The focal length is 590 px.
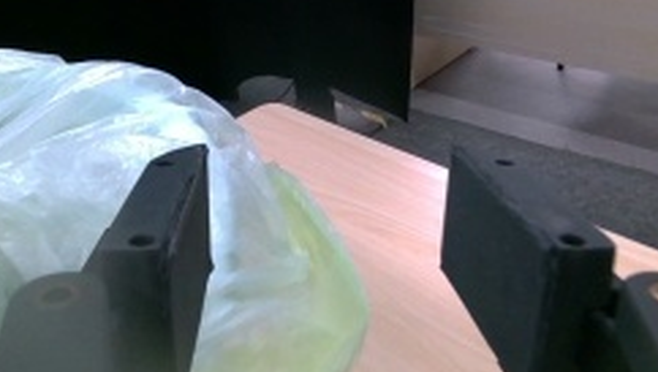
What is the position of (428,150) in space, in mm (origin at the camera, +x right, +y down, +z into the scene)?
(291, -107, 1796)

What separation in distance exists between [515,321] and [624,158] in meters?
1.756

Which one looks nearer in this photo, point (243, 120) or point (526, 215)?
point (526, 215)

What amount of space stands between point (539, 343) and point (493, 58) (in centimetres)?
230.1

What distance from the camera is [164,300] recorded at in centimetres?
7.4

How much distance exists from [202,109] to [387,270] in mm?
318

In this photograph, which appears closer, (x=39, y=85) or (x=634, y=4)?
(x=39, y=85)

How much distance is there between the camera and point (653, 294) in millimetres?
70

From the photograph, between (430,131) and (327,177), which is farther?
(430,131)

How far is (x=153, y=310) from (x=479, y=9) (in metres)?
1.774

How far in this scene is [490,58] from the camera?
7.389ft

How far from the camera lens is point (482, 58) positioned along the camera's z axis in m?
2.260

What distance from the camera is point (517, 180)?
8.9 cm

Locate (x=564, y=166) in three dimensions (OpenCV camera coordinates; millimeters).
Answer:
(632, -54, 1662)

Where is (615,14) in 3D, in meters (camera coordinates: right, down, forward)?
(0.691, -0.417, 1.472)

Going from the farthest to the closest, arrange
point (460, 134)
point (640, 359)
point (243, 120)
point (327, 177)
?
point (460, 134)
point (243, 120)
point (327, 177)
point (640, 359)

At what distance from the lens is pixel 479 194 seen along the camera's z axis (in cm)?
9.2

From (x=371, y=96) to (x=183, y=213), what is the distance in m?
1.651

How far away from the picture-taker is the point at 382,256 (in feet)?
1.632

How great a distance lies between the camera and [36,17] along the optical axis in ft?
4.101

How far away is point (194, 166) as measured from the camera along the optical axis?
9.5cm

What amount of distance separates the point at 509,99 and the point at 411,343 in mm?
1701

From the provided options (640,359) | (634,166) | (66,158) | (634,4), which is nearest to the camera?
(640,359)
